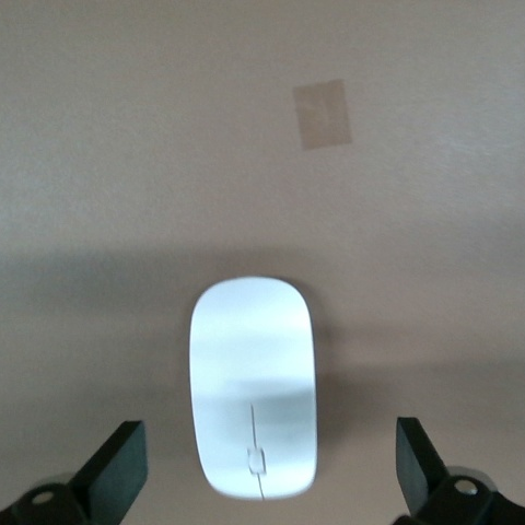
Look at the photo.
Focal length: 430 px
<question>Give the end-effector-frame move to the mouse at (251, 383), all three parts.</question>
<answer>0.5 inches to the left, 0.2 inches up and 1.4 inches forward</answer>
